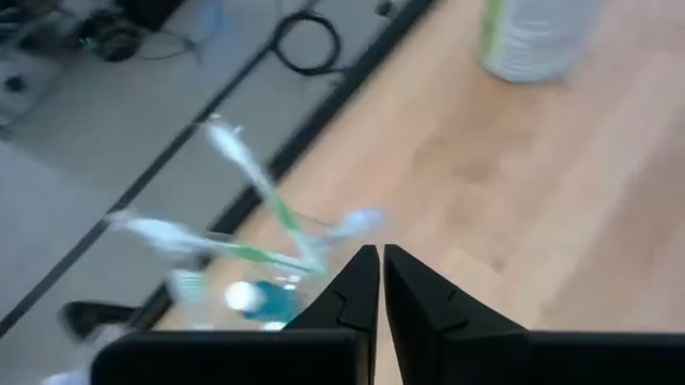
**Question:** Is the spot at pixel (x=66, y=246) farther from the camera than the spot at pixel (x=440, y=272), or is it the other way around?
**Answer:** The spot at pixel (x=66, y=246)

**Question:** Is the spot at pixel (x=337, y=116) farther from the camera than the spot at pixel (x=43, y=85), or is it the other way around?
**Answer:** The spot at pixel (x=43, y=85)

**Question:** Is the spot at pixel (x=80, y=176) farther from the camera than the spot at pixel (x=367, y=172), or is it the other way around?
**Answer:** The spot at pixel (x=80, y=176)

